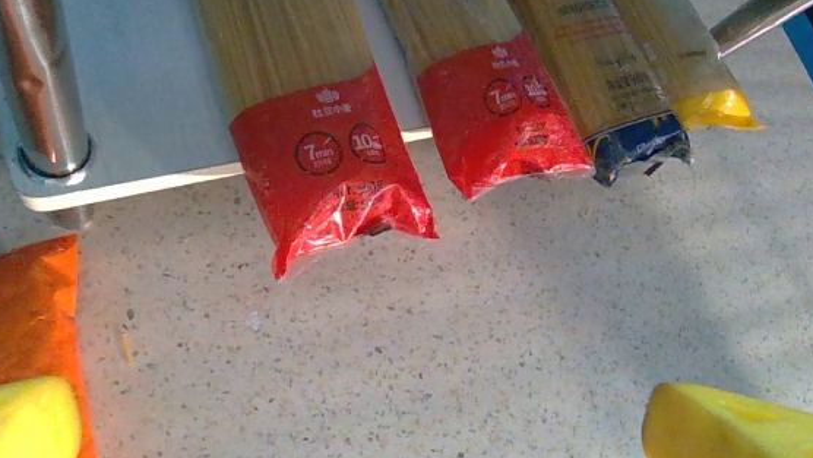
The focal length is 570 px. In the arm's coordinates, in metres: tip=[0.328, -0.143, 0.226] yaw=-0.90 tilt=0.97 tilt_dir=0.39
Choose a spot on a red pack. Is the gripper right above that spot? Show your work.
Red pack: pixel (494, 109)
Where the gripper would land: (195, 449)
Gap right in the image ~ 0.119 m
Gap up in the image ~ 0.163 m
Image right, in the arm's axes = (cos(yaw), sin(yaw)) = (cos(-0.90), sin(-0.90)) = (0.622, -0.783)
Image up, in the arm's axes = (-sin(yaw), cos(yaw)) = (0.783, 0.622)
Move = gap right * image right + gap up * image up = 0.119 * (0.622, -0.783) + 0.163 * (0.783, 0.622) = (0.202, 0.008) m
New position = tip + move = (0.328, -0.143) + (0.202, 0.008) = (0.530, -0.135) m
Distance to move = sqrt(0.202**2 + 0.008**2) = 0.202 m
Lined up (within 0.02 m)? 0.202 >= 0.02, so no
